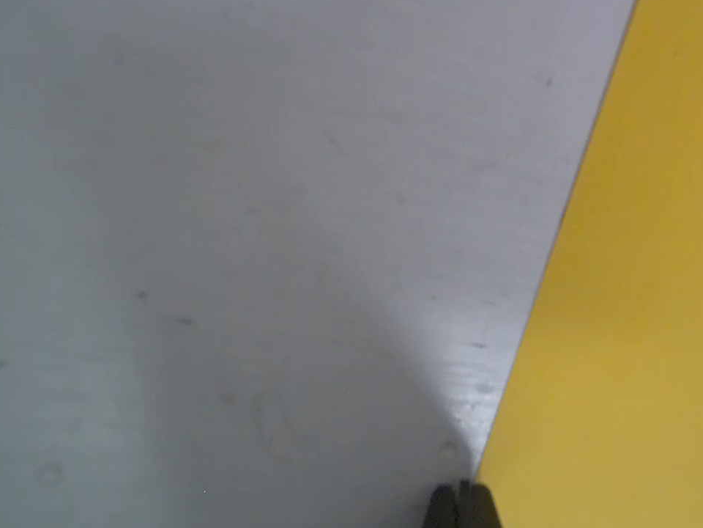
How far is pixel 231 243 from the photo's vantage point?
75 mm

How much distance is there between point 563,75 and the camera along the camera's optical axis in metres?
0.069

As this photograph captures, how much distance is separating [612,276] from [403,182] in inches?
1.66

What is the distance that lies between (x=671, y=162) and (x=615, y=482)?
0.216ft

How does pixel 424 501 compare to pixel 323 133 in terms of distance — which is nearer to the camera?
pixel 323 133

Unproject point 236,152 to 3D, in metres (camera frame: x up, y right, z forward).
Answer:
(0.014, -0.014, 0.071)

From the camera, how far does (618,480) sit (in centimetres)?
9.9

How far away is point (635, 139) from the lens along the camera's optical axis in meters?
0.072

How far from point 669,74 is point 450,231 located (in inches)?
1.69

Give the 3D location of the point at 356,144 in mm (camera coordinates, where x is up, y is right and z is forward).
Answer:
(16, 1, 72)

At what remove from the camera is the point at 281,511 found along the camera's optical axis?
3.70 inches

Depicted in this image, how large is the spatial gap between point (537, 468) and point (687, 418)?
0.034 m

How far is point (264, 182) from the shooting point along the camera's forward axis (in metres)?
0.073

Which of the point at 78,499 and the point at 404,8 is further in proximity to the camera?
the point at 78,499

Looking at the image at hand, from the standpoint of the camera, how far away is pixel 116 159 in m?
0.070

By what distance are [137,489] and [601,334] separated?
0.081 meters

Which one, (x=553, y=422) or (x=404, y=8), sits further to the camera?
(x=553, y=422)

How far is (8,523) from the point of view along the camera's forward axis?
8.8 centimetres

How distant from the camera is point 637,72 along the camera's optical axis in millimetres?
68

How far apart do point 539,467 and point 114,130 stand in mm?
90

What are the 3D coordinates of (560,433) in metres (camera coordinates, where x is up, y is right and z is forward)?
(-0.032, 0.042, 0.094)
